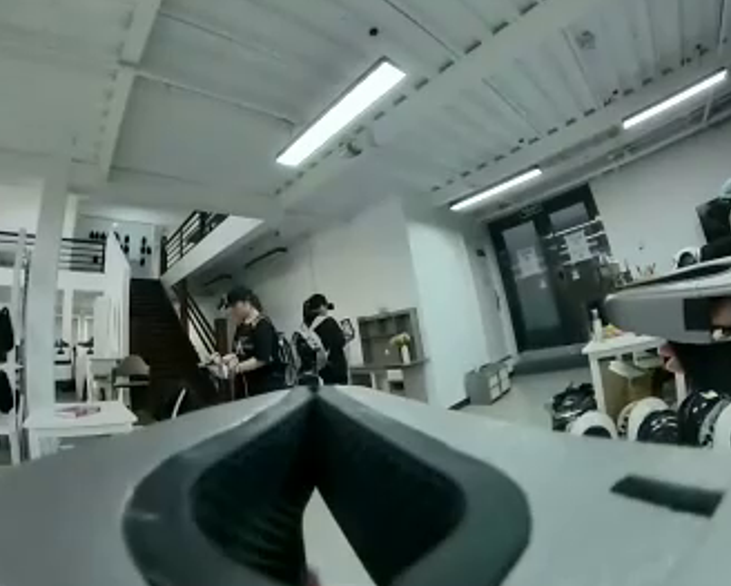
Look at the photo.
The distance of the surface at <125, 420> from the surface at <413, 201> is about 4.13m.
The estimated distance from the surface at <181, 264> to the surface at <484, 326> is 5.39m.
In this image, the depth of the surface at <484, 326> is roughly 5.28m.
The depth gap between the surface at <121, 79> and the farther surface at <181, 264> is 4.32m.
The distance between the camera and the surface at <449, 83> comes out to 2.30m.
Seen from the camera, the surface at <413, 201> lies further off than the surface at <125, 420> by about 3.01m.
